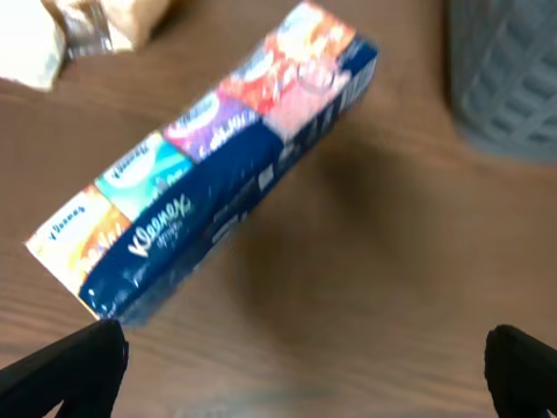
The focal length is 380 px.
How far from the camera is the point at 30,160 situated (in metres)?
0.319

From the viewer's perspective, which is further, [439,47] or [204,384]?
[439,47]

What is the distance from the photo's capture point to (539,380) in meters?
0.071

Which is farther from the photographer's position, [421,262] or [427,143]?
[427,143]

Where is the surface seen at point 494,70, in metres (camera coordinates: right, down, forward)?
(0.137, -0.088, 0.228)

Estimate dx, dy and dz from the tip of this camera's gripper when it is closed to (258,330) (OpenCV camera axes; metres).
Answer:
(-0.020, 0.052, 0.173)

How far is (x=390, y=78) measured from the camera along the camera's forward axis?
0.341 metres

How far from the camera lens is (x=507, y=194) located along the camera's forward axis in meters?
0.298

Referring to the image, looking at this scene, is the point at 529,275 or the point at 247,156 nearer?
the point at 247,156

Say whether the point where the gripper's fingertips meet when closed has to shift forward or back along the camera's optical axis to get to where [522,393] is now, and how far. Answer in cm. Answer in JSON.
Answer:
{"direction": "back", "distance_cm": 1.8}

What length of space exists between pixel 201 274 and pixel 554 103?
0.851ft

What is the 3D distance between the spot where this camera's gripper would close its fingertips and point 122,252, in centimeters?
16.9

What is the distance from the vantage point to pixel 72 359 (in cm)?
7.8

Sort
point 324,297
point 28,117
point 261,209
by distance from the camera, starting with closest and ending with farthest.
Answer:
point 324,297 → point 261,209 → point 28,117

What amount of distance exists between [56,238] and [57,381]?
7.50 inches

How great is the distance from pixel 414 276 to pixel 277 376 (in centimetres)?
12.3

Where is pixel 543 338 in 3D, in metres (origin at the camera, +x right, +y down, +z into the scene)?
(0.193, 0.094, 0.259)

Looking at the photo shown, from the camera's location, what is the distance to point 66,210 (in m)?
0.245

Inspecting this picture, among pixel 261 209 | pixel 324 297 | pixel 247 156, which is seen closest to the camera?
pixel 247 156

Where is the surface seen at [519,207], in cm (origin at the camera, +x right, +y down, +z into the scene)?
(19.7, -0.1, 29.4)

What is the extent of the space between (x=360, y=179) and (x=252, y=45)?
166mm

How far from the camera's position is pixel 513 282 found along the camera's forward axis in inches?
10.76

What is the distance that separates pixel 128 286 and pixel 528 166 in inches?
12.72

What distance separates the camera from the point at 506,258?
0.918ft

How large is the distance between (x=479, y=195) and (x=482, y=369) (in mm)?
134

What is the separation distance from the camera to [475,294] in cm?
27.1

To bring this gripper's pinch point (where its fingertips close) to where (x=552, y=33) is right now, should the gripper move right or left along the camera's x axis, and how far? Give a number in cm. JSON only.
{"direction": "right", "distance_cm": 13.3}
